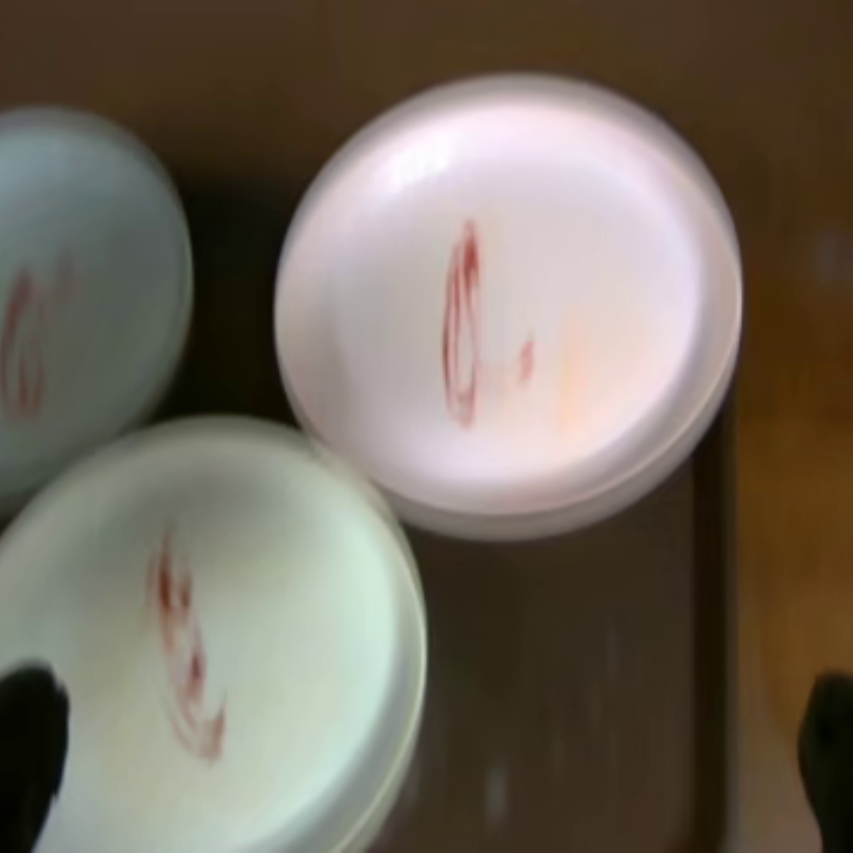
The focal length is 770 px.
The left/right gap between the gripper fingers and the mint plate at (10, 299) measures 213mm to the left.
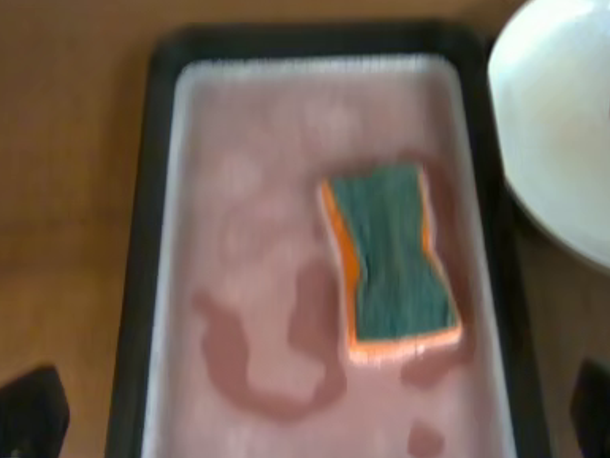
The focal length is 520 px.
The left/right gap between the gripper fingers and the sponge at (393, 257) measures 36mm to the right.
